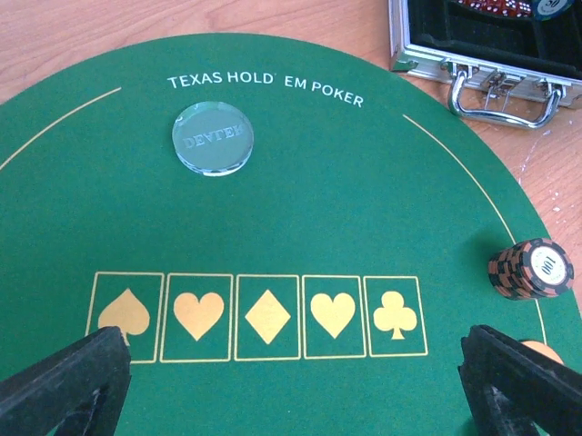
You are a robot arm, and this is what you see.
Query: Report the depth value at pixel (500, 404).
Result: 81 mm
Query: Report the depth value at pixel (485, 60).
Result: 315 mm
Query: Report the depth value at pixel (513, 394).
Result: 73 mm
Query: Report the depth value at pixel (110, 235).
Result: 237 mm
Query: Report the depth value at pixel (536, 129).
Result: 339 mm
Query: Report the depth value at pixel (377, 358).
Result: 240 mm
